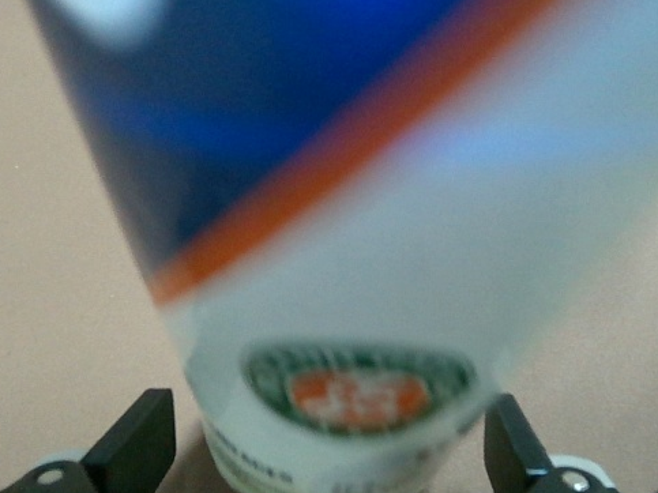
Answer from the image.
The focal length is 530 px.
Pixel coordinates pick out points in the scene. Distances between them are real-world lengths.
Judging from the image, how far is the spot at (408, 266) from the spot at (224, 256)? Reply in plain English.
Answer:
I get 3.8 centimetres.
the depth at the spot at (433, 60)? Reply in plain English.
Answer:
It's roughly 10.1 centimetres from the lens.
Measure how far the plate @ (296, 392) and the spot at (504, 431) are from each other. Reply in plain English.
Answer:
I can't answer that: there isn't a plate in the photo.
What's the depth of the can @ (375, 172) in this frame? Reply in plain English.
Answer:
Looks like 10.0 centimetres.
